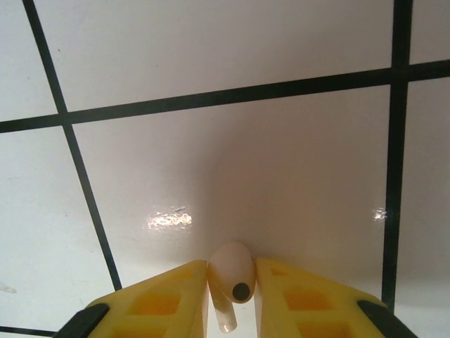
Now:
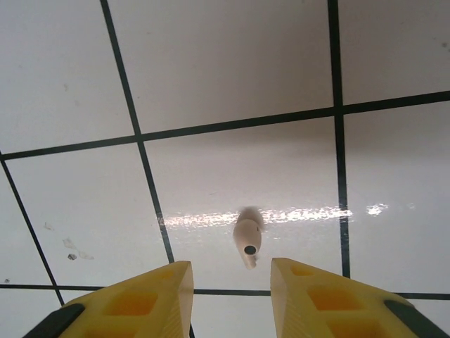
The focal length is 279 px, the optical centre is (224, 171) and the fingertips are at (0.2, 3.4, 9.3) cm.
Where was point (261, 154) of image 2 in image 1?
[261, 147]
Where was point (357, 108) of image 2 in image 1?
[434, 70]
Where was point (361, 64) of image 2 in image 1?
out of view
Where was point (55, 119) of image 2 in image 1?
out of view
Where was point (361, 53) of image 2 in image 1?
out of view
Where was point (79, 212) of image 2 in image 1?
out of view
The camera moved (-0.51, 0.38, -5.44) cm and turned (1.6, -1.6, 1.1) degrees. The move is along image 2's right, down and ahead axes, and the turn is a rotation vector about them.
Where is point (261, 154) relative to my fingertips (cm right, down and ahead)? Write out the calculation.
In image 1: (261, 147)
Lens distortion: small
Corrected for the turn = (261, 147) rotated by (-1.6, 1.6, -1.1) degrees = (268, 154)
Disparity in x = 268 - 261 = 7 px, too small to triangulate
Estimated depth ≈ 13.6 cm
Right of the camera = (x - centre x) · depth / focal length = (261 - 224) · 13.6 / 279 = 1.8 cm
Down from the camera = (y - centre y) · depth / focal length = (154 - 171) · 13.6 / 279 = -0.8 cm
Offset = (right, down, depth) - fingertips = (1.8, -0.8, 13.6) - (0.2, 3.4, 9.3) = (1.6, -4.2, 4.3) cm
Would closing now pinch that exact spot? no
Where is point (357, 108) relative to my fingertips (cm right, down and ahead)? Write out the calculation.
In image 1: (434, 70)
Lens distortion: small
Corrected for the turn = (434, 70) rotated by (-1.6, 1.6, -1.1) degrees = (442, 73)
Disparity in x = 442 - 357 = 85 px
Pixels from centre = 442 - 224 = 218 px
Depth = (focal length · move right - pixels from centre · move ahead) / disparity = (279 · (-0.51) - 218 · (-5.44)) / 85 = (-142.29 - (-1185.92)) / 85 = 1043.63 / 85 = 12.3 cm
Right of the camera = (x - centre x) · depth / focal length = (357 - 224) · 12.3 / 279 = 5.9 cm
Down from the camera = (y - centre y) · depth / focal length = (108 - 171) · 12.3 / 279 = -2.8 cm
Offset = (right, down, depth) - fingertips = (5.9, -2.8, 12.3) - (0.2, 3.4, 9.3) = (5.7, -6.2, 3.0) cm
Would closing now pinch that exact spot? no
